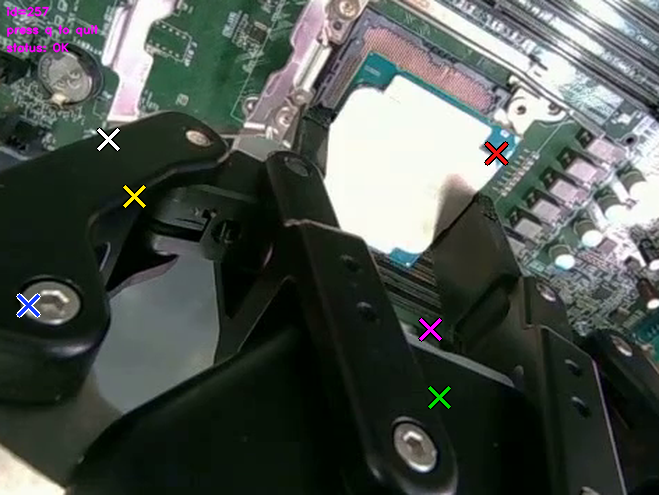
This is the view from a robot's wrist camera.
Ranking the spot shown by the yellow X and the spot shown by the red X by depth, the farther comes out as the spot shown by the red X.
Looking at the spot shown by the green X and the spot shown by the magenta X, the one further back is the spot shown by the magenta X.
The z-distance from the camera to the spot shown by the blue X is 63 millimetres.
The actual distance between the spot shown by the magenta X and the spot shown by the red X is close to 129 millimetres.
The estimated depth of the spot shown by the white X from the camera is 94 millimetres.
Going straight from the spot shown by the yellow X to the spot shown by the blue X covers 29 millimetres.
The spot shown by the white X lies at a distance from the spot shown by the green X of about 69 millimetres.
